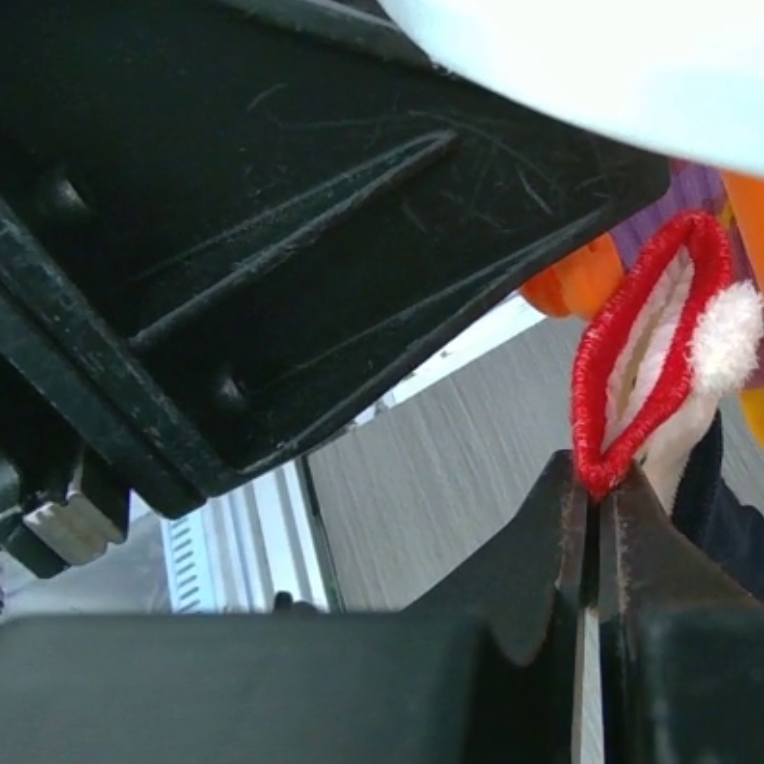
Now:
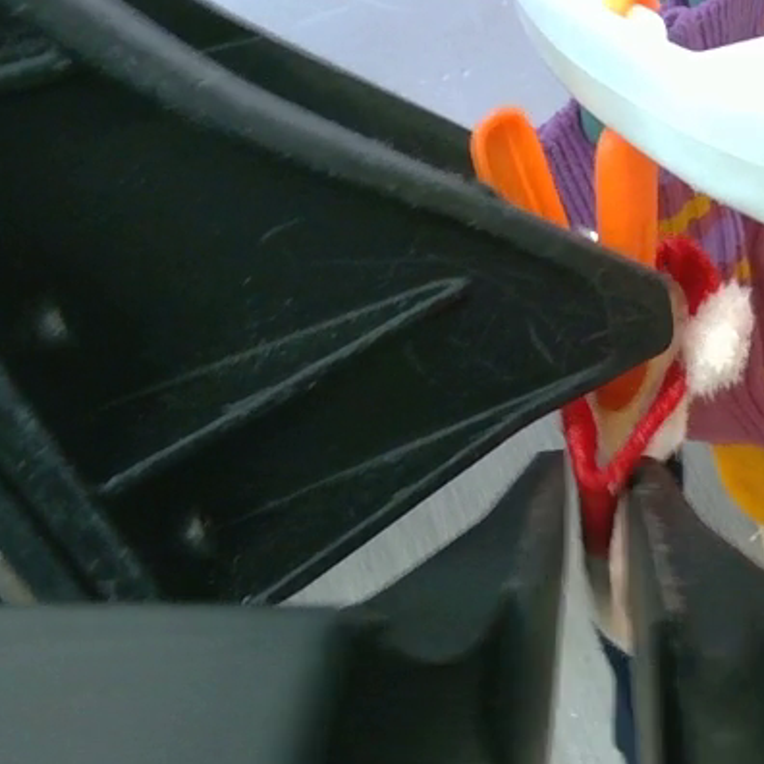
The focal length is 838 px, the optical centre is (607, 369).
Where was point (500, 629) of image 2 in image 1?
on the gripper
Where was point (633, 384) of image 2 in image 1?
moved
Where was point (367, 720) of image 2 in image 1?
on the gripper
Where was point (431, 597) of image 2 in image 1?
on the gripper
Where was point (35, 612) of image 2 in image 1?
on the gripper
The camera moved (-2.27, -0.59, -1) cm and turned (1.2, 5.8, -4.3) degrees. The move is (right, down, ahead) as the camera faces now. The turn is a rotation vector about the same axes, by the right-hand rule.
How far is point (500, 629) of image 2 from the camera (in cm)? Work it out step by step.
Match in image 1: it moves with the camera, so can't triangulate
Estimated depth ≈ 7.1 cm
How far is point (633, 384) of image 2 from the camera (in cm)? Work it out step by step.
Match in image 1: it moved, so can't triangulate
Estimated depth ≈ 13.5 cm
